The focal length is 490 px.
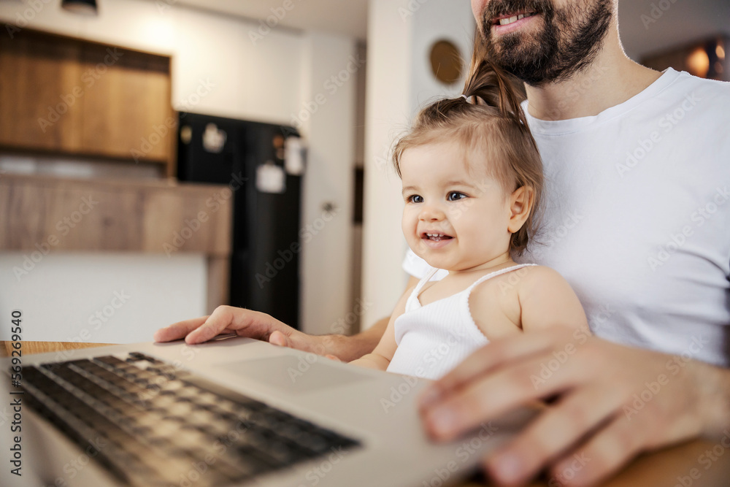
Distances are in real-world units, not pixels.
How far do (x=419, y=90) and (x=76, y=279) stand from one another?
2.45 meters

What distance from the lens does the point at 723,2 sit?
151 inches

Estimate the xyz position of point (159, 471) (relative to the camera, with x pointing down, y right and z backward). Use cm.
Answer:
(14, -13, -30)

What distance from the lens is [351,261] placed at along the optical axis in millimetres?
5246

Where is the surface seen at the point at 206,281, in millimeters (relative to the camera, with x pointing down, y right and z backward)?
(175, -728, -2273)

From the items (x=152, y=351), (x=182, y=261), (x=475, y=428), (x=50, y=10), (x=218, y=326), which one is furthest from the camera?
(x=50, y=10)

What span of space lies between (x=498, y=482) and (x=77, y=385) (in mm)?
404

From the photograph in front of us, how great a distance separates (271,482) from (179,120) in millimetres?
4513

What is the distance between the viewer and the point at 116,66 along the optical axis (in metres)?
4.29

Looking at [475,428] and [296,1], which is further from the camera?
[296,1]

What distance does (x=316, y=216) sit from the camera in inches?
197

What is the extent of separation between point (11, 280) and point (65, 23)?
3.19 m

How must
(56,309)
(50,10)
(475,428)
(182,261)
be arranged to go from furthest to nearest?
(50,10), (182,261), (56,309), (475,428)

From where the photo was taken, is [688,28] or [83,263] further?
[688,28]

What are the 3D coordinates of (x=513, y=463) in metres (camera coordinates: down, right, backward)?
(0.14, 0.10, -0.32)

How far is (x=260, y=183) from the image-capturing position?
4312 millimetres

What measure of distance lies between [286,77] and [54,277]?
145 inches

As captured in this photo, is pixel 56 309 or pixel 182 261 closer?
pixel 56 309

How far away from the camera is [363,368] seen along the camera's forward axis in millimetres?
546

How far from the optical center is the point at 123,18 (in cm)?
429

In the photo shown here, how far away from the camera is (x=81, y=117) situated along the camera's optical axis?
4.17 meters

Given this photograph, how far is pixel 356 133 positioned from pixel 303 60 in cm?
91

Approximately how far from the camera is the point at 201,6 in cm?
454
